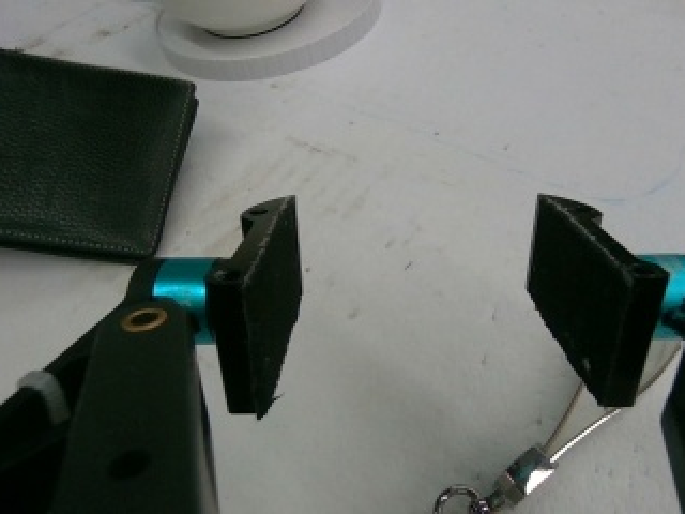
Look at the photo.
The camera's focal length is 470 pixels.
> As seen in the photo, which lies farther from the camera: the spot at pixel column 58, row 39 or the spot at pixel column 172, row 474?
spot at pixel column 58, row 39
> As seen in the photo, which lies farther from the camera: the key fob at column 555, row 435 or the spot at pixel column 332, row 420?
spot at pixel column 332, row 420
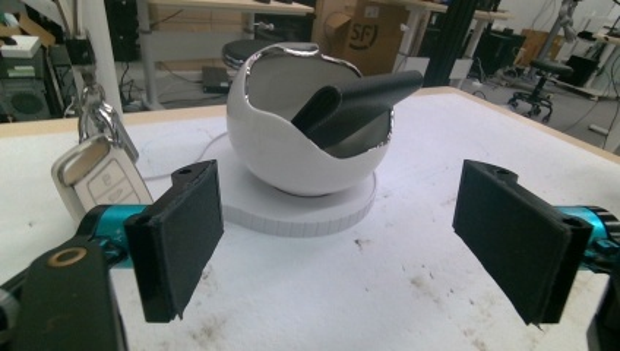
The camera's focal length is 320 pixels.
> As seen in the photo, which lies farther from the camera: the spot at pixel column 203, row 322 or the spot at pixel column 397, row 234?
spot at pixel column 397, row 234
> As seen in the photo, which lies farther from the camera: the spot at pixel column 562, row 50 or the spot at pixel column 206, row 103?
spot at pixel column 562, row 50
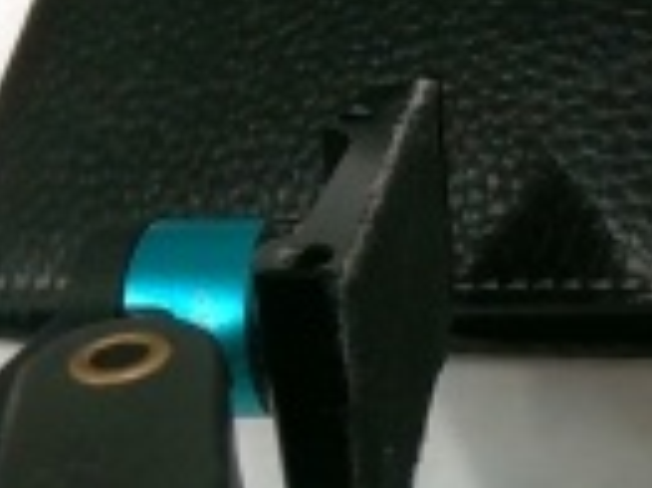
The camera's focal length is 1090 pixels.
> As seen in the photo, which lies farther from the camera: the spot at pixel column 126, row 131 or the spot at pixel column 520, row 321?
spot at pixel column 126, row 131
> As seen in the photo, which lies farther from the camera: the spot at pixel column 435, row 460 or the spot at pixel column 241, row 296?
spot at pixel column 435, row 460
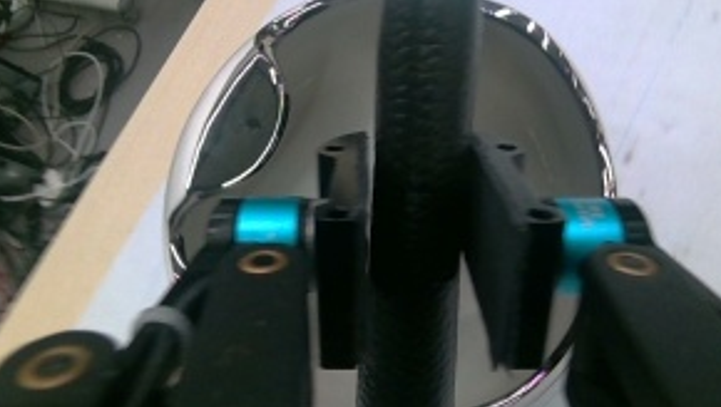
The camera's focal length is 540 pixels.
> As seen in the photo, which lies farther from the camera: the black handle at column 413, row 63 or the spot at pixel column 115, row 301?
spot at pixel column 115, row 301
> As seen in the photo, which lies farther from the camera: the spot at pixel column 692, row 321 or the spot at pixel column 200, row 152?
spot at pixel column 200, row 152
